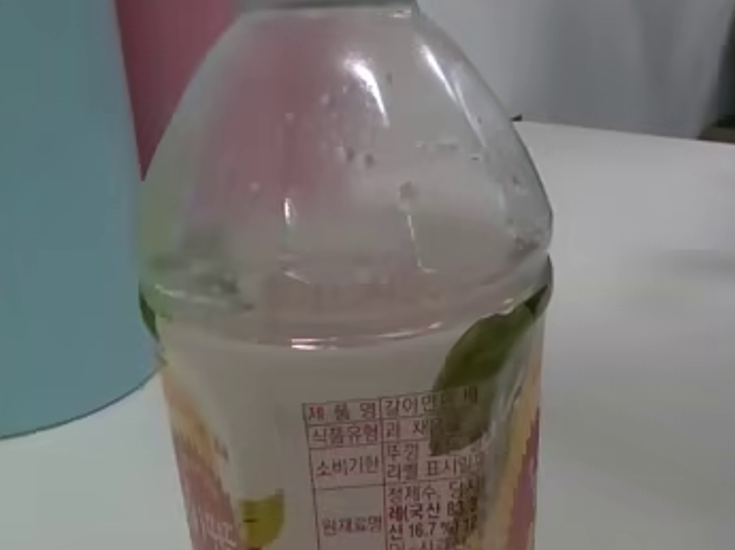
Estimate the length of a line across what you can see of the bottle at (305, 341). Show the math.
Actual size: about 5.9 cm
Endpoints: (158, 341), (540, 341)
Size in pixels = 540 - 158 = 382 px
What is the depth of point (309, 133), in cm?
11.1
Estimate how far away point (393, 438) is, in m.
0.12
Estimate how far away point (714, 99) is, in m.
1.47
